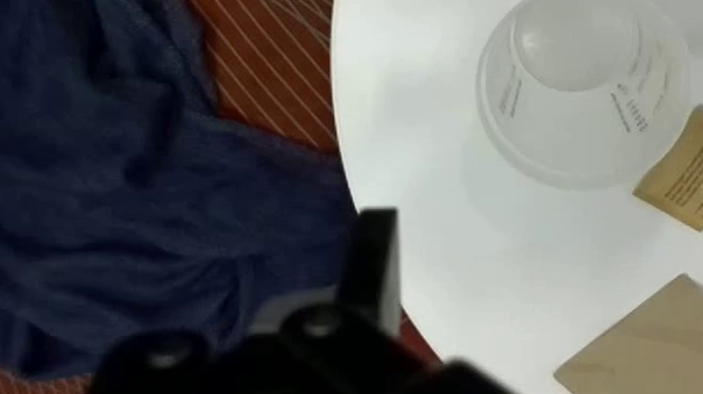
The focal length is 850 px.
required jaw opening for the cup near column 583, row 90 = 0.118 metres
